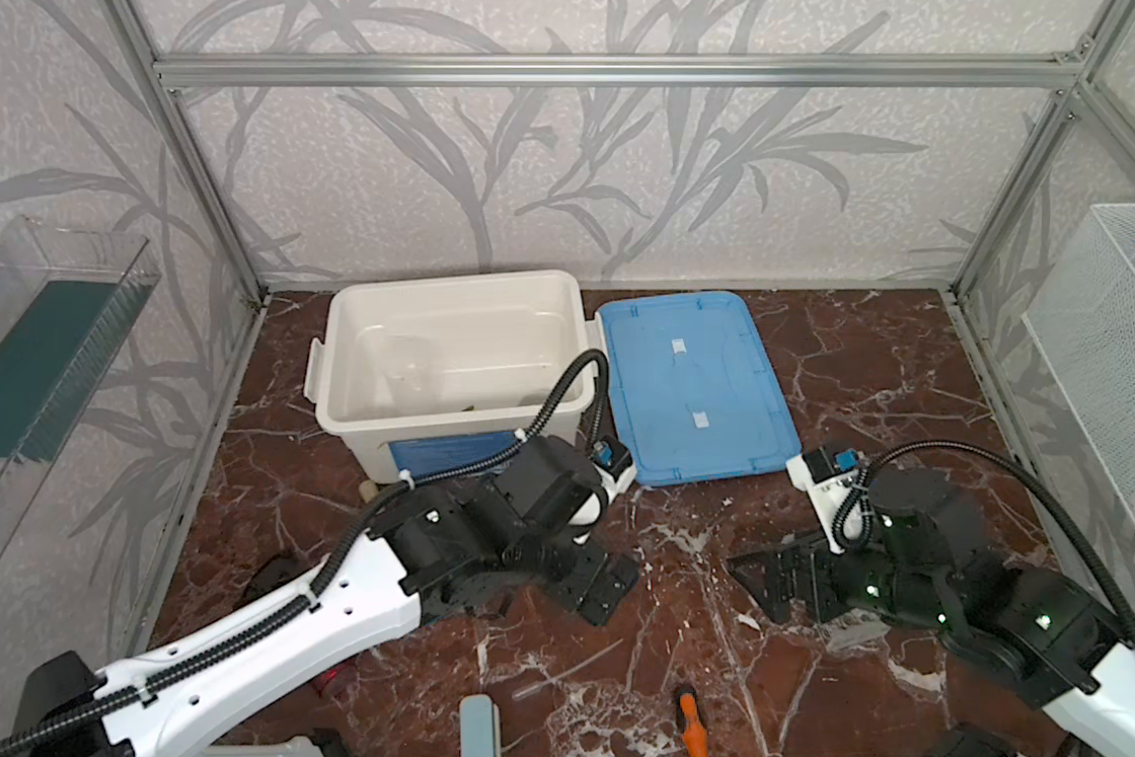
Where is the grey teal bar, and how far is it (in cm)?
(481, 717), 76.1 cm
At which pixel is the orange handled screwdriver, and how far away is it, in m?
(691, 711), 0.793 m
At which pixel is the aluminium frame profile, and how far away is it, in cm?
(180, 71), 95.7 cm
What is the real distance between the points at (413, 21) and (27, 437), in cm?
63.6
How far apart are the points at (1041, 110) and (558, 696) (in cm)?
99.8
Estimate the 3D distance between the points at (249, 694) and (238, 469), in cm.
63.6
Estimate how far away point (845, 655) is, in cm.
86.5
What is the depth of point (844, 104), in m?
1.037
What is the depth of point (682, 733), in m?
0.792
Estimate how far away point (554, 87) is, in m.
1.011
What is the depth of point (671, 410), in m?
1.078
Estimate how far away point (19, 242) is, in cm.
77.0
